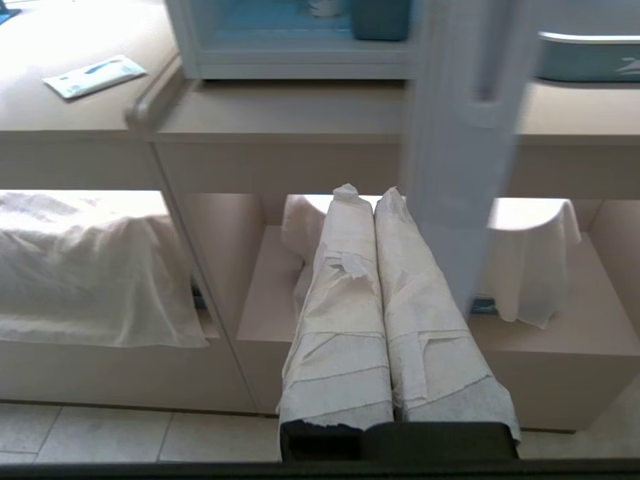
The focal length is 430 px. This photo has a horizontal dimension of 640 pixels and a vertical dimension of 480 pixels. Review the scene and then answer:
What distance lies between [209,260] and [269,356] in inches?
11.75

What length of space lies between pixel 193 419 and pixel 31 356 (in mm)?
430

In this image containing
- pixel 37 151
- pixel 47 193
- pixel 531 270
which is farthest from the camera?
pixel 47 193

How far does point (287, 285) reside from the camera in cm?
98.5

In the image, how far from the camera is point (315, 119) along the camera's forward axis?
0.536 meters

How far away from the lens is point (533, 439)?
1.091 m

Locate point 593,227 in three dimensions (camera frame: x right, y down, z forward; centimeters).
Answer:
(66.5, -3.2, 102.0)

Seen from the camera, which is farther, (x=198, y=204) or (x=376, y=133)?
(x=198, y=204)

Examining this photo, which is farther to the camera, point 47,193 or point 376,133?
point 47,193

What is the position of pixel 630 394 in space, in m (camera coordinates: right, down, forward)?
(0.862, 0.429, 1.158)

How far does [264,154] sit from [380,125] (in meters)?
0.148

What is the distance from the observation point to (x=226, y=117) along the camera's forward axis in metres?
0.552

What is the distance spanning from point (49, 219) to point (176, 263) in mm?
291

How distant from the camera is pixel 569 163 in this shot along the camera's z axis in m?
0.513

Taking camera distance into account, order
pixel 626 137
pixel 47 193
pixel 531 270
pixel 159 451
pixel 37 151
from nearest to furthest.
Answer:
pixel 626 137 → pixel 37 151 → pixel 531 270 → pixel 47 193 → pixel 159 451

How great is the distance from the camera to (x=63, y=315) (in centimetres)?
95.0

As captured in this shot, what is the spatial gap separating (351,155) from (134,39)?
50.1 centimetres

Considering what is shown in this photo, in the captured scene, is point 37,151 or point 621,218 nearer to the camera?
point 37,151

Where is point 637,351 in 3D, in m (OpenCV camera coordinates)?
(0.626, 0.220, 0.821)

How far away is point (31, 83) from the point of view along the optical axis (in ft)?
2.168

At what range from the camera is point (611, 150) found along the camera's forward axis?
19.49 inches

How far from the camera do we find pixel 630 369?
0.856 metres

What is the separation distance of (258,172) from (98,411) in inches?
40.25
